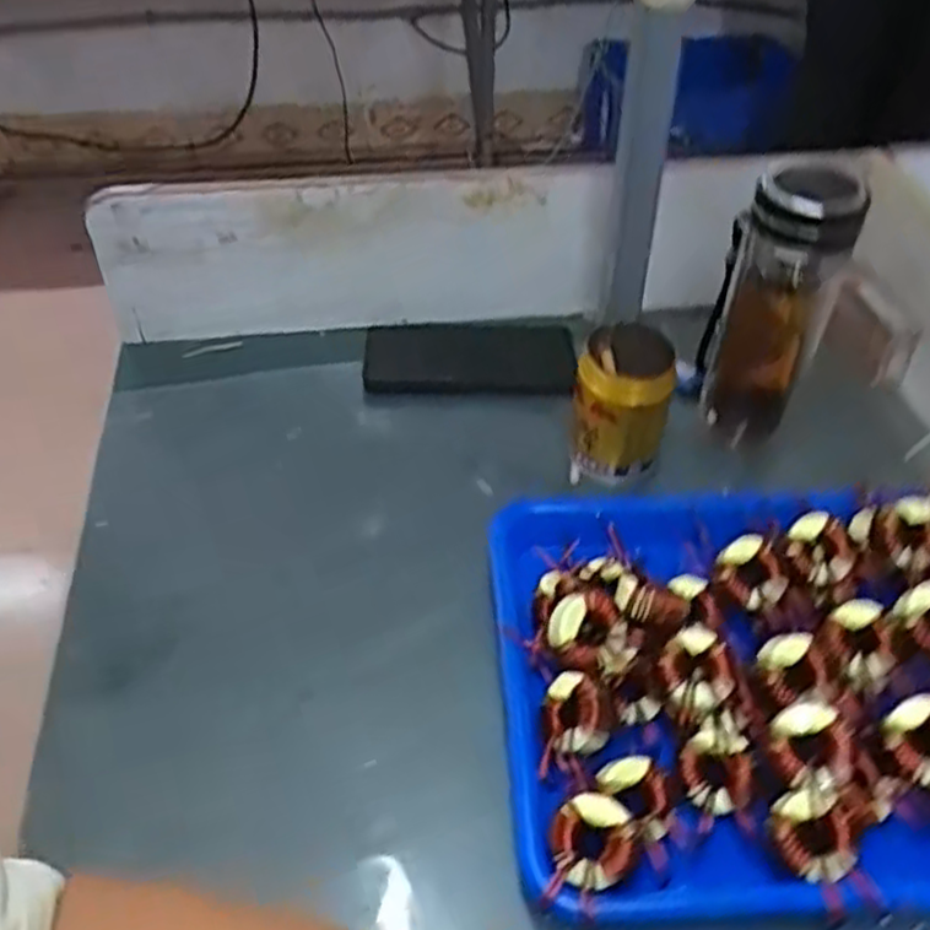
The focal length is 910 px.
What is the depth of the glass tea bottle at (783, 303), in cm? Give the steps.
Endpoints: (821, 159), (721, 437)
True size ≈ 19.5 cm
Size in pixels = √((821 - 721)² + (437 - 159)²) = 295 px
Distance from the camera = focal length × true size / size in pixels = 910 × 19.5 / 295 = 60.2 cm
